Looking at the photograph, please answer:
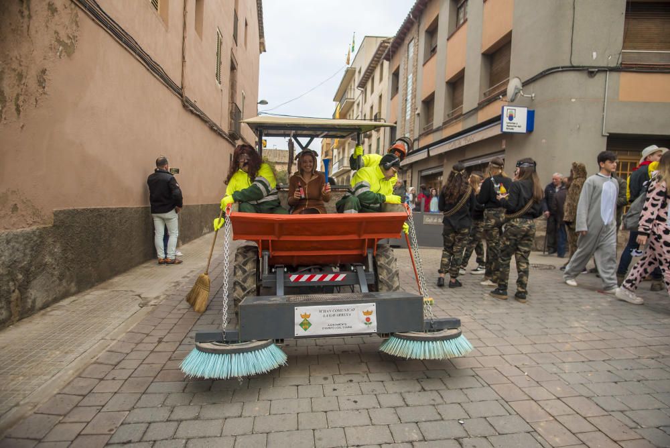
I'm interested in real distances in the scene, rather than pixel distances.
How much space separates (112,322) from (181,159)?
6.21 m

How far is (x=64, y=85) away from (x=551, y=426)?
5586 millimetres

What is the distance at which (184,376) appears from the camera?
115 inches

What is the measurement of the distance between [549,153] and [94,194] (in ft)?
31.3

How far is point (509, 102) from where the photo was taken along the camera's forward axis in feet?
35.4

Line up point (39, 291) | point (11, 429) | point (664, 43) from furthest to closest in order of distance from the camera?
point (664, 43) > point (39, 291) > point (11, 429)

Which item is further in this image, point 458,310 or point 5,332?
point 458,310

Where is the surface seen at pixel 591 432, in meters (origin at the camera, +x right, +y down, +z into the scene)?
(1.52, 1.23, 2.31)

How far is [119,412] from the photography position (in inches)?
96.0

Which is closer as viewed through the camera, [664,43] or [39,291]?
[39,291]

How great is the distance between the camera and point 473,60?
13.6 m

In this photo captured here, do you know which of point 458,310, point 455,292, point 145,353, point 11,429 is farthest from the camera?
point 455,292

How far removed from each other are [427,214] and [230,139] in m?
9.57

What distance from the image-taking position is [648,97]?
9.40m

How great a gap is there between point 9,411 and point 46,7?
3.93m

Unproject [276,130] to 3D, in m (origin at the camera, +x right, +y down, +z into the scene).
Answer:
(-0.79, -1.27, 5.32)

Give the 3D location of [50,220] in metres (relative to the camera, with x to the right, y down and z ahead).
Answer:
(-3.07, -0.04, 4.23)

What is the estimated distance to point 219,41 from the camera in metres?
13.2

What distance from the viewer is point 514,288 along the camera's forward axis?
19.6 feet

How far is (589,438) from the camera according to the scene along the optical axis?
2.25 metres

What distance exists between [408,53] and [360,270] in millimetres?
21194

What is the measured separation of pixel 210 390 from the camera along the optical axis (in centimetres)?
272

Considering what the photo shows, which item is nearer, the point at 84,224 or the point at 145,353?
the point at 145,353
